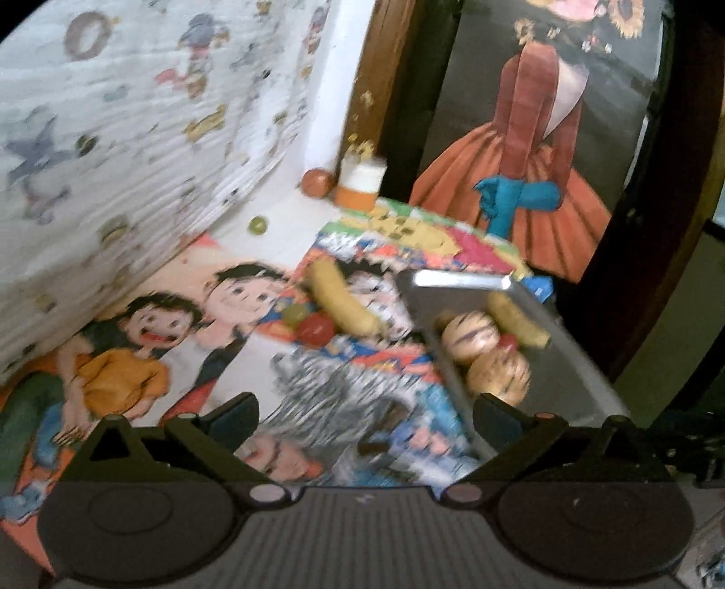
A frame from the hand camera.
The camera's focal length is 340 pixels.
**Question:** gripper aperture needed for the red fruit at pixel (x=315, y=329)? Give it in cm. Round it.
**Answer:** 3 centimetres.

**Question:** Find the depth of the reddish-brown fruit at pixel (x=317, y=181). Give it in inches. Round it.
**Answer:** 24 inches.

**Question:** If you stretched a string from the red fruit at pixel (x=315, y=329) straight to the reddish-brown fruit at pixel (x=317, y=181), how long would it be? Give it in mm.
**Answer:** 432 millimetres.

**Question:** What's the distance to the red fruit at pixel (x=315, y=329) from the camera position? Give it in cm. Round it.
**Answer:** 27 centimetres.

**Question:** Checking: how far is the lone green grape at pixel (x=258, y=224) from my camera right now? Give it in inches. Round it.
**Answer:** 17 inches.

